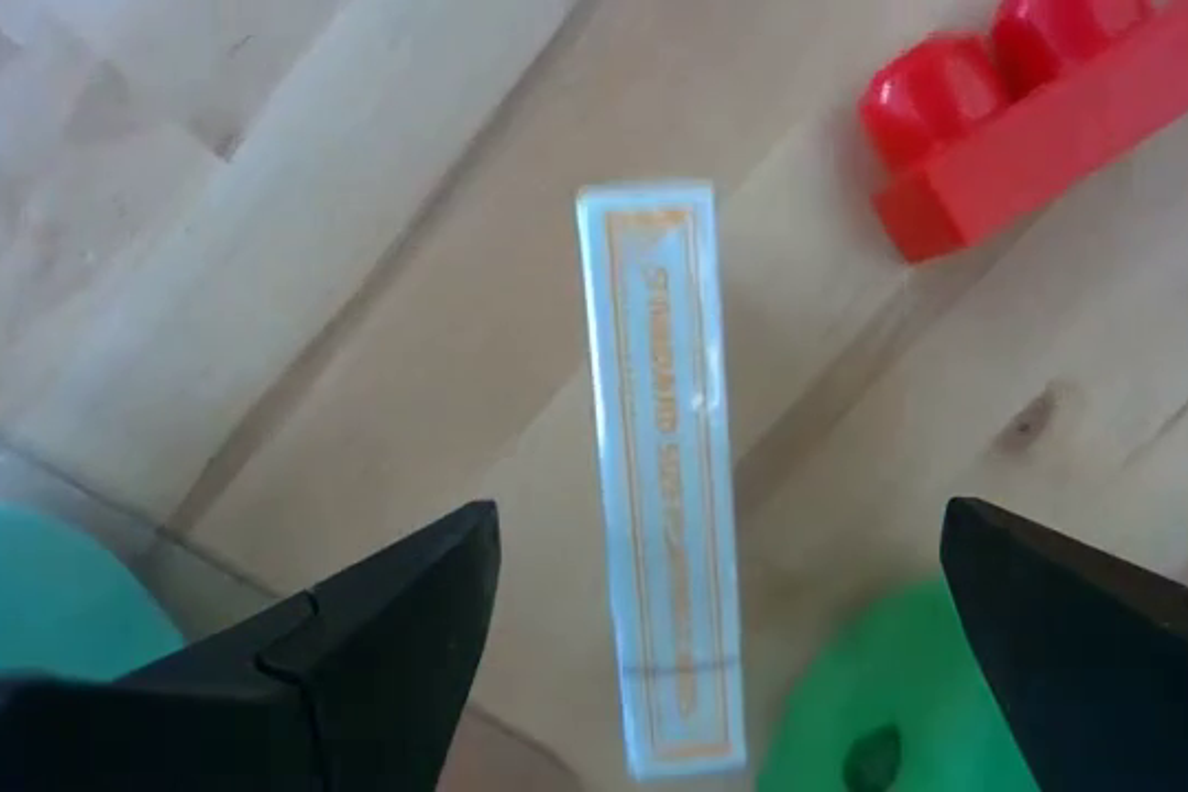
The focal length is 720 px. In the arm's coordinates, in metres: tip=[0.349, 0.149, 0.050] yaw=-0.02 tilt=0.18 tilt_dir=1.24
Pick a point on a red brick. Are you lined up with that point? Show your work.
Red brick: at (1048, 115)
Where the gripper would land: (729, 526)
Gap right in the picture: about 0.064 m
Gap up in the picture: about 0.067 m
Picture right, in the arm's axes = (cos(yaw), sin(yaw)) = (cos(-0.02), sin(-0.02)) = (1.000, -0.020)
Picture up, in the arm's axes = (-sin(yaw), cos(yaw)) = (0.020, 1.000)
Move = gap right * picture right + gap up * picture up = 0.064 * (1.000, -0.020) + 0.067 * (0.020, 1.000) = (0.065, 0.066) m
Target = tip + move = (0.349, 0.149) + (0.065, 0.066) = (0.414, 0.215) m
Length of the move = sqrt(0.065^2 + 0.066^2) = 0.093 m
Lined up (within 0.02 m)? 0.093 >= 0.02, so no
